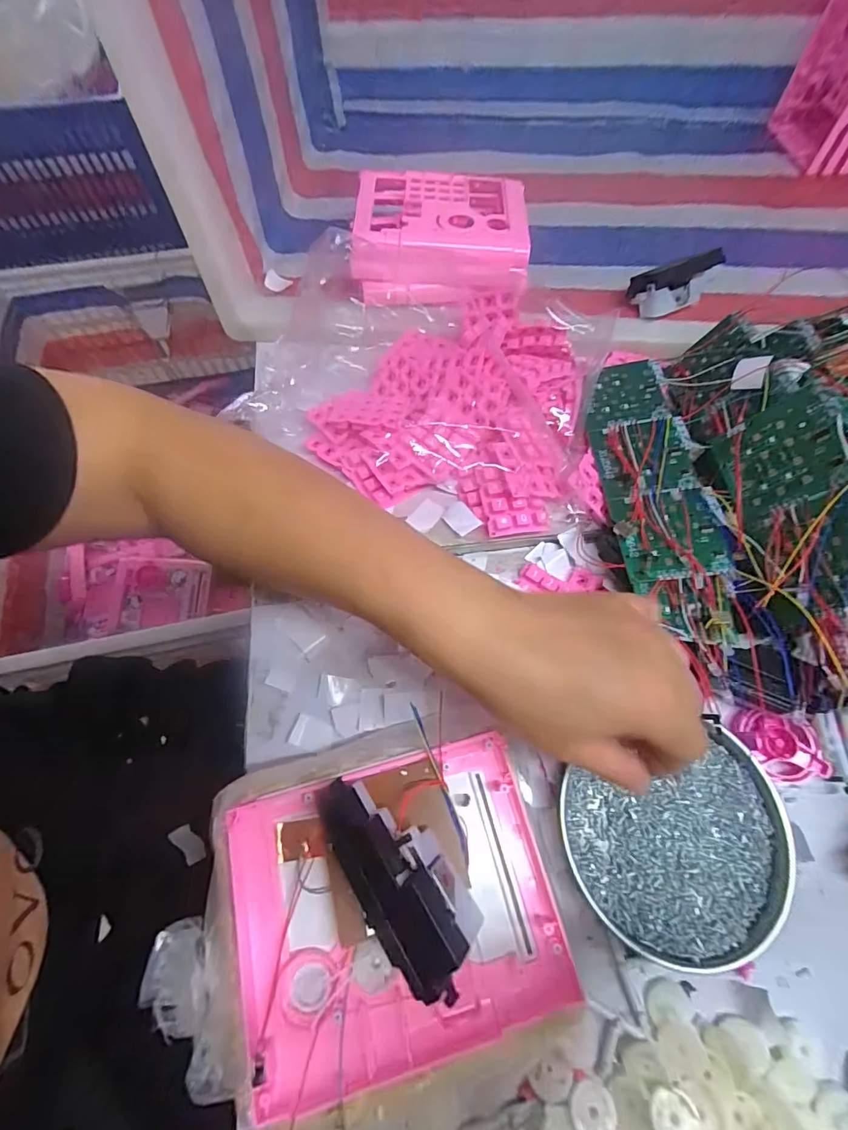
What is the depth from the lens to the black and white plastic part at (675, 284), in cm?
43.8
